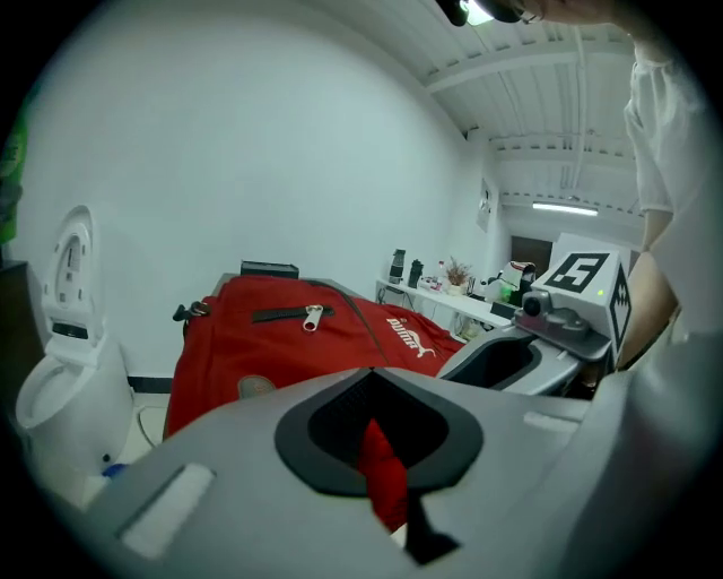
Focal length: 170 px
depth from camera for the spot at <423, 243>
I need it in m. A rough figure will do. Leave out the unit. 1.51
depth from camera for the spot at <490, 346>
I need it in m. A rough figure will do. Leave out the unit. 0.14
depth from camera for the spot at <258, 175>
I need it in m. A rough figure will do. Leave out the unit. 0.65
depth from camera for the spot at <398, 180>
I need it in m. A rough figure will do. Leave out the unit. 1.14
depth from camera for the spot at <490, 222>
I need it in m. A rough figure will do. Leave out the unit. 2.05
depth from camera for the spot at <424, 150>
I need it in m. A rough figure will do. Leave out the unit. 1.22
